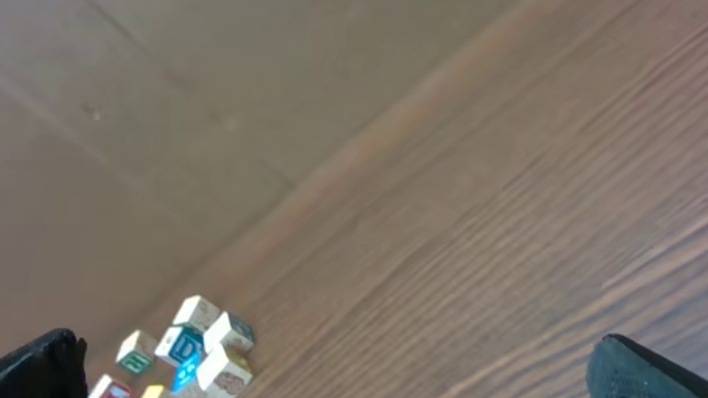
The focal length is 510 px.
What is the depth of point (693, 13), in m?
0.34
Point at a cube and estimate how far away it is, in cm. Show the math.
Location: (223, 370)
Edges: (206, 359), (242, 388)
Size in the image = √((242 - 206)² + (388 - 359)²) = 46 px
True size ≈ 3.8 cm
Depth = focal length · true size / size in the image = 510 · 3.8 / 46 = 42.1 cm
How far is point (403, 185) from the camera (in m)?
0.45
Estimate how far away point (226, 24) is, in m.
0.54
